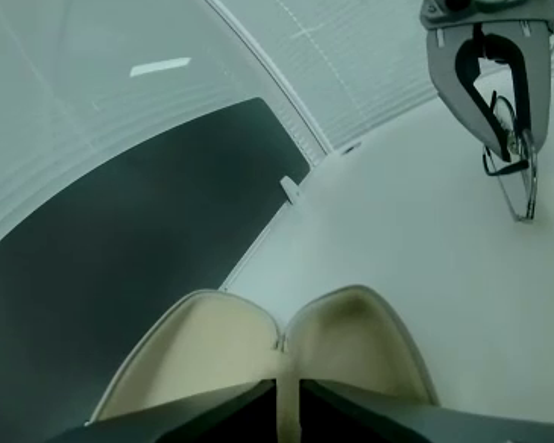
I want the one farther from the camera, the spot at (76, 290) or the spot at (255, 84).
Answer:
The spot at (255, 84).
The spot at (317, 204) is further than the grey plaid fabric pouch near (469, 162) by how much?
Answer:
The camera can't see the grey plaid fabric pouch from here.
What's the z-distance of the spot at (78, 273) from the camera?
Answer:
Approx. 8.1 in.
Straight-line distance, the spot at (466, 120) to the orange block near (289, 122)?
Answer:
I don't see an orange block.
